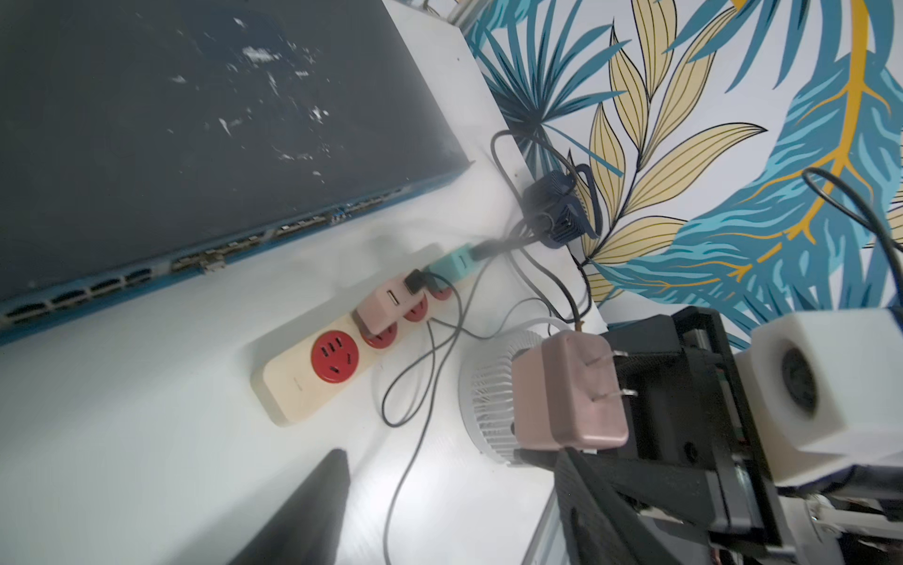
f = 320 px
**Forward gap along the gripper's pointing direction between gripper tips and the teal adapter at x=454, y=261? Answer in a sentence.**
In the gripper's forward direction, the gap from the tips to the teal adapter at x=454, y=261 measures 0.207 meters.

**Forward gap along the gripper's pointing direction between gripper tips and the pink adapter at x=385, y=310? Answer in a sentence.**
In the gripper's forward direction, the gap from the tips to the pink adapter at x=385, y=310 measures 0.133 meters.

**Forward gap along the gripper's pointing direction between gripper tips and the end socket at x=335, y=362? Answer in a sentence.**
In the gripper's forward direction, the gap from the tips to the end socket at x=335, y=362 measures 0.123 meters.

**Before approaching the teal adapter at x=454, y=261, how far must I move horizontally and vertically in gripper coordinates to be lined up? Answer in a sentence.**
In the gripper's frame, pointing the fingers straight at the teal adapter at x=454, y=261 calls for a shift of 0.004 meters right and 0.029 meters down.

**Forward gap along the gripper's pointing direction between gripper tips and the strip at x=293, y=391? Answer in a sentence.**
In the gripper's forward direction, the gap from the tips to the strip at x=293, y=391 measures 0.096 meters.

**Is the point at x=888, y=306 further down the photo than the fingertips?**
No.

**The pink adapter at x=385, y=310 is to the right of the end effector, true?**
no

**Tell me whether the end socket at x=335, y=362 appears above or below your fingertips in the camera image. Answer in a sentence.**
The end socket at x=335, y=362 appears above the fingertips in the camera image.

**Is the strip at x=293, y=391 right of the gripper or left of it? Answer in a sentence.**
The side of the gripper that the strip at x=293, y=391 is on is the left.

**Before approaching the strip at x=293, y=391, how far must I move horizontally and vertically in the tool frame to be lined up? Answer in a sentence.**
The alignment correction needed for the strip at x=293, y=391 in the end effector's frame is 0.106 meters left and 0.070 meters down.

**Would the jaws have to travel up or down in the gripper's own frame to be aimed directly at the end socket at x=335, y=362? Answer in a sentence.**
To aim directly at the end socket at x=335, y=362, the end effector must shift, in its own frame, down.

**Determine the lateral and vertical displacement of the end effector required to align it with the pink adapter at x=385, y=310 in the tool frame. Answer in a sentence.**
To center the pink adapter at x=385, y=310 on the tool axis, the gripper moves 0.047 meters left and 0.033 meters down.

